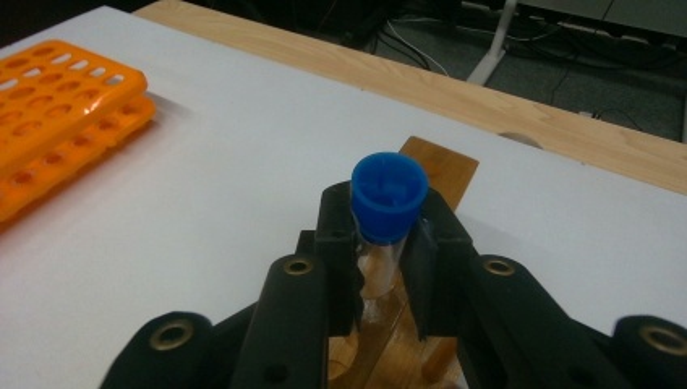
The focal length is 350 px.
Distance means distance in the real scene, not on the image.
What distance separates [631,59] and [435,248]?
203.5 cm

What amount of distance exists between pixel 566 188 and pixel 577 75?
1573mm

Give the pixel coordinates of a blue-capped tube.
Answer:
[388, 213]

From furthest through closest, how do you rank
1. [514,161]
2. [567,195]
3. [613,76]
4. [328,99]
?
[613,76] > [328,99] > [514,161] > [567,195]

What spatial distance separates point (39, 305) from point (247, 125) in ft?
0.622

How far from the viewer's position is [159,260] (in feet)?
0.741

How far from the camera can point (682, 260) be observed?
0.224 m

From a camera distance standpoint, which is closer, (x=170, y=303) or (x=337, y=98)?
(x=170, y=303)

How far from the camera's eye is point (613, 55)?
5.134 ft

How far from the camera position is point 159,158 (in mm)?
287

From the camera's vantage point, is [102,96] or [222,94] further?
[222,94]

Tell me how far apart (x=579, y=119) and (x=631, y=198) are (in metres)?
0.123

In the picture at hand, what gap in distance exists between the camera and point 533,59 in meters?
1.581

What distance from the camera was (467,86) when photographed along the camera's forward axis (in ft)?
1.260

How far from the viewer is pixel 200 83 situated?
0.354 m

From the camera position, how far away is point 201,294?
211 millimetres

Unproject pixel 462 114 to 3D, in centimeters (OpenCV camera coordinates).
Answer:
(12.0, -8.0, 35.3)

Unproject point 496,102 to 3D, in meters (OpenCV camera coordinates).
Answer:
(0.160, -0.095, 0.365)
